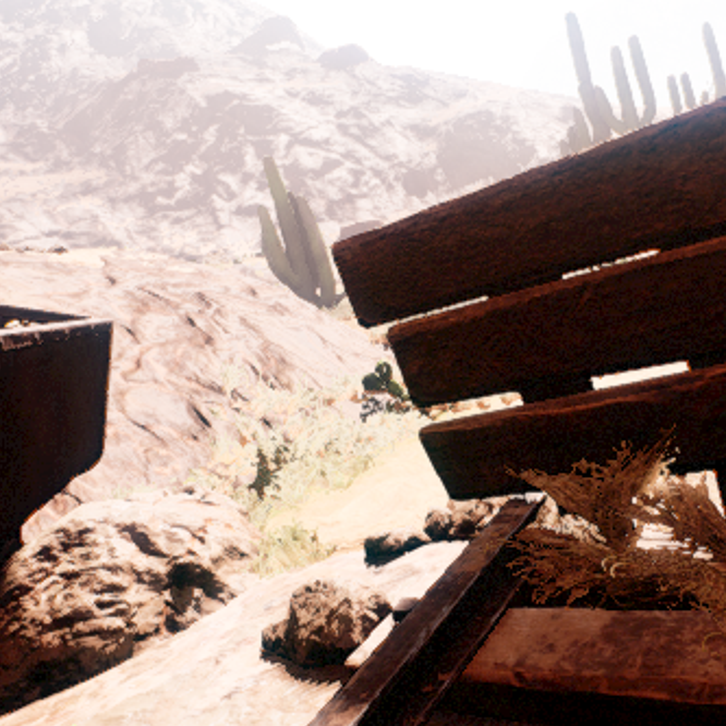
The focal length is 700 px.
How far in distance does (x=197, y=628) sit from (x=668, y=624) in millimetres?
1636

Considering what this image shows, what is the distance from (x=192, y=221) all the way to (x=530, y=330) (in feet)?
168

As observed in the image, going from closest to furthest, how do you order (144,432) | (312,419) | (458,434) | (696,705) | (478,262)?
(696,705), (478,262), (458,434), (144,432), (312,419)

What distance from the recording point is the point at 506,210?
132 centimetres

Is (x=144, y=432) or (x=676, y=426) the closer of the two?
(x=676, y=426)

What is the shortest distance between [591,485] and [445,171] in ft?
166

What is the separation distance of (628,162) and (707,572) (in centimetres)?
68

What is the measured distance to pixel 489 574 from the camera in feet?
4.55

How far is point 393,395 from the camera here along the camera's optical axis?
5.68 metres

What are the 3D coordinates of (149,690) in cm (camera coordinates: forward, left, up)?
(190, 56, -88)

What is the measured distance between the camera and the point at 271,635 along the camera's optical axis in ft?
6.25

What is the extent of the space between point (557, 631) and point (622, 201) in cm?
77

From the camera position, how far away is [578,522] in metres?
1.48

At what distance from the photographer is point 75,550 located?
7.87ft

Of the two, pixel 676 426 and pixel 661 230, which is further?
pixel 676 426

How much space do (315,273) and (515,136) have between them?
35.4 meters

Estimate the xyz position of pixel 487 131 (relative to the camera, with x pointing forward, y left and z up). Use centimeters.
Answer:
(5053, -911, 1610)

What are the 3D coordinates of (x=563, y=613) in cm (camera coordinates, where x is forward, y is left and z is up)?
(123, -38, -47)

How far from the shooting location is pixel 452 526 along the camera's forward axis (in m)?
2.40

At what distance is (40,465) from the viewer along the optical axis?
273cm

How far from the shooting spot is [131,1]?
82.6 metres

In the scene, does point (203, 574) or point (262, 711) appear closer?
point (262, 711)

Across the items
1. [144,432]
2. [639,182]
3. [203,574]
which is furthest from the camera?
[144,432]
